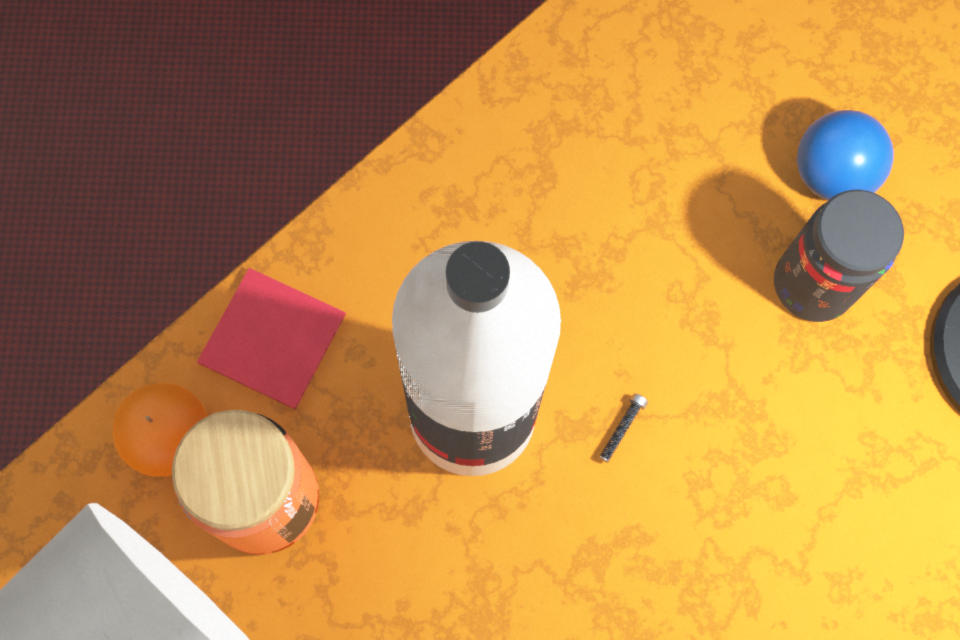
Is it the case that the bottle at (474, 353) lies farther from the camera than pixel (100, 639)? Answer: Yep
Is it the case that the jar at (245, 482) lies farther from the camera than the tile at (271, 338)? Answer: Nope
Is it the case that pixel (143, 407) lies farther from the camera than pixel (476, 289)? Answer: Yep
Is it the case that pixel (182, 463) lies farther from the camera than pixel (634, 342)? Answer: Nope
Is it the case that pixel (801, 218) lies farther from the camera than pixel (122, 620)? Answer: Yep
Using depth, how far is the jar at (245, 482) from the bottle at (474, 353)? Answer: Roughly 19.7 centimeters
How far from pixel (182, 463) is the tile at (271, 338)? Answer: Roughly 16.6 centimeters
